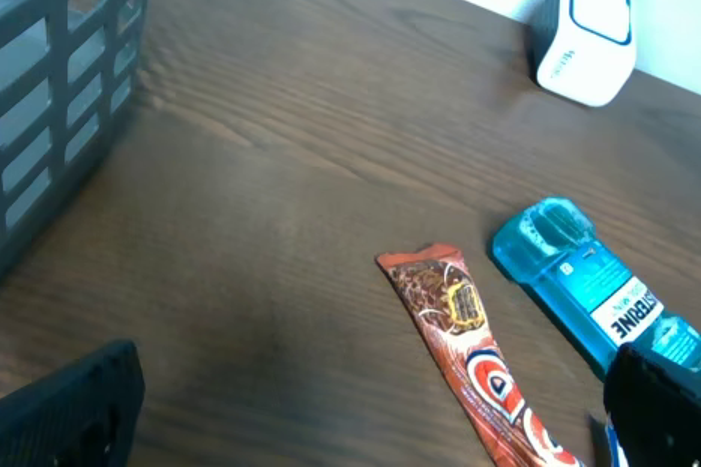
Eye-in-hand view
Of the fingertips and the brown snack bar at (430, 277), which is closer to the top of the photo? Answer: the brown snack bar at (430, 277)
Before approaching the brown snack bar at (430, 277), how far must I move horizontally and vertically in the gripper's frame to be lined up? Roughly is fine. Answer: 3 cm right / 8 cm down
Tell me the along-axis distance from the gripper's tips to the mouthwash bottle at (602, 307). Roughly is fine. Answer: 15 cm
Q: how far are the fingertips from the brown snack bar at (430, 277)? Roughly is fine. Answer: 18 cm
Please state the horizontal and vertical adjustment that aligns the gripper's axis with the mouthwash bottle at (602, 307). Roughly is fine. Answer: 13 cm right / 11 cm down
